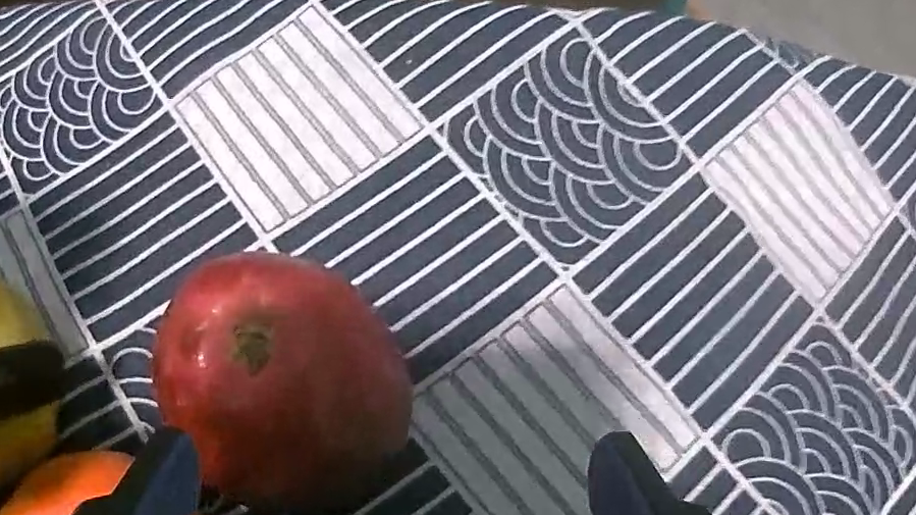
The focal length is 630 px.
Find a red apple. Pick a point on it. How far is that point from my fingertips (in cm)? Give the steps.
Where the fingertips would meet: pixel (398, 452), depth ≈ 12.9 cm
Red apple: pixel (280, 371), depth ≈ 14.3 cm
Ahead = object depth − fingertip depth = 14.3 − 12.9 = 1.4 cm
Right of the fingertips ≈ -2.7 cm
Down from the fingertips ≈ -1.5 cm
Total distance = √(ahead² + right² + down²) = √(1.4² + (-2.7)² + (-1.5)²) = 3.4 cm
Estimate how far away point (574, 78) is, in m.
0.225
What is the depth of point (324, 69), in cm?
23.4
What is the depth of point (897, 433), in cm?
17.4
